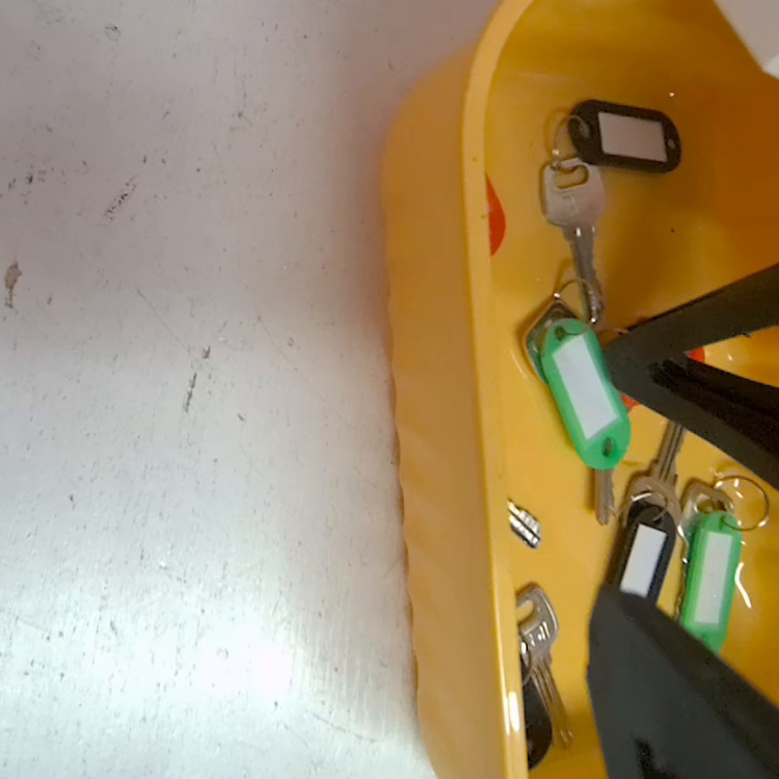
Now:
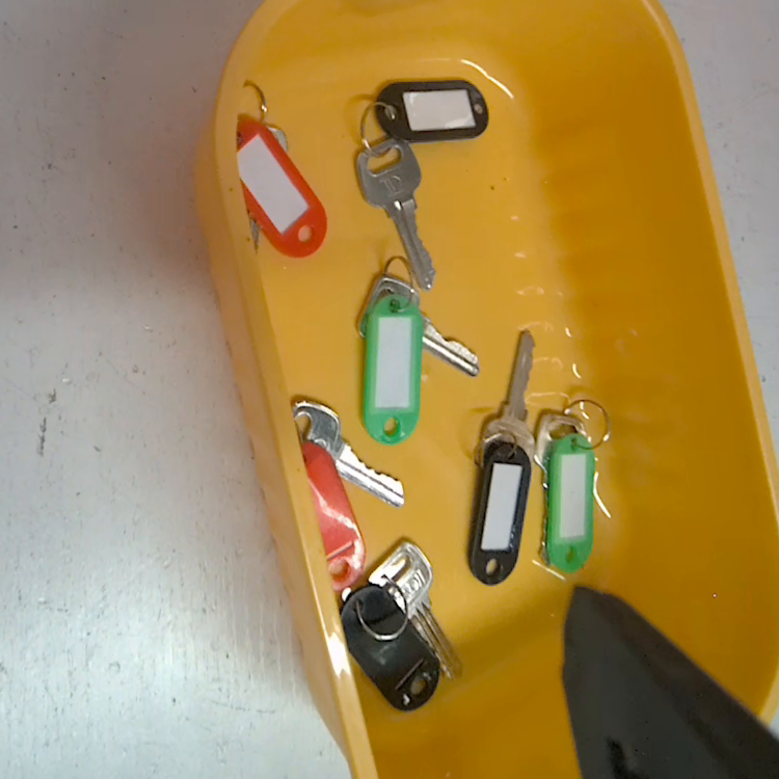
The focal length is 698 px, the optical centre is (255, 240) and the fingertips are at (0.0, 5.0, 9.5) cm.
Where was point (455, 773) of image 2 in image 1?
out of view
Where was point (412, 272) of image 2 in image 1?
[584, 301]
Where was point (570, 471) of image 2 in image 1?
[714, 550]
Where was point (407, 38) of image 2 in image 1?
[615, 57]
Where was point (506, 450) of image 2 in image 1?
[652, 513]
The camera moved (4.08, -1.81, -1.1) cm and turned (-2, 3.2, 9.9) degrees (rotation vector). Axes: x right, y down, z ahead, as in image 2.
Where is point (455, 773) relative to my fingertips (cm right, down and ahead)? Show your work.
In image 1: out of view, so can't triangulate
Depth by eye ~ 23.3 cm
Right of the camera ~ 6.7 cm
Down from the camera ~ 16.7 cm
From the fingertips = (right, down, depth) - fingertips = (6.7, 16.7, 23.3) - (0.0, 5.0, 9.5) = (6.7, 11.7, 13.8) cm
Between the fingers? no
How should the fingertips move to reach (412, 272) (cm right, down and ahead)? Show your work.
In image 1: (584, 301)
Lens distortion: small
With the camera's turn undone = (584, 301) rotated by (2, -3.2, -9.9) degrees = (541, 223)
Shift in x = 541 - 412 = 129 px
Pixels from centre = 541 - 255 = 286 px
Depth = (focal length * move right - pixels from centre * move ahead) / shift = (698 * 4.08 - 286 * (-1.1)) / 129 = (2847.84 - (-314.6)) / 129 = 3162.44 / 129 = 24.5 cm
Right of the camera = (x - centre x) * depth / focal length = (412 - 255) * 24.5 / 698 = 5.5 cm
Down from the camera = (y - centre y) * depth / focal length = (272 - 240) * 24.5 / 698 = 1.1 cm
From the fingertips = (right, down, depth) - fingertips = (5.5, 1.1, 24.5) - (0.0, 5.0, 9.5) = (5.5, -3.9, 15.0) cm
Between the fingers? no
